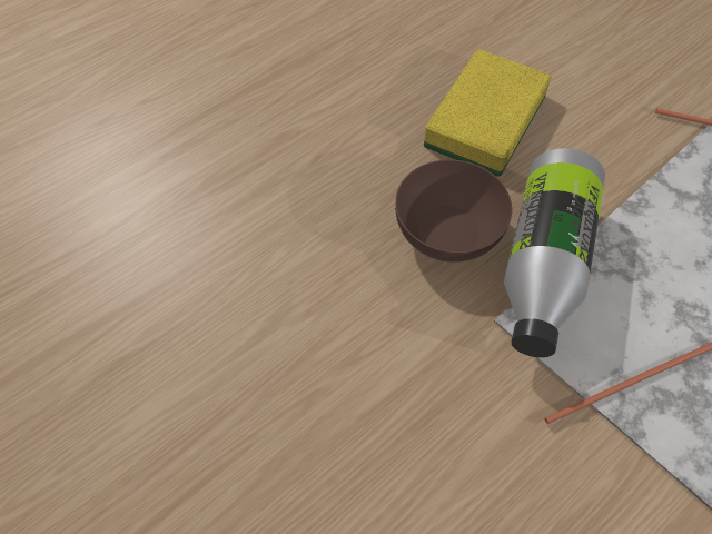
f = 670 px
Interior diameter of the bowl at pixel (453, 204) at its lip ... 87 millimetres
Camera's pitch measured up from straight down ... 32°
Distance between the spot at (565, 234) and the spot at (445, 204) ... 114 millimetres
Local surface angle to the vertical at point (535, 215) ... 48°
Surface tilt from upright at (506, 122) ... 90°
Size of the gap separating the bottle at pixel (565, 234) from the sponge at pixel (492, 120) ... 23 millimetres
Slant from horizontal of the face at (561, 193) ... 11°
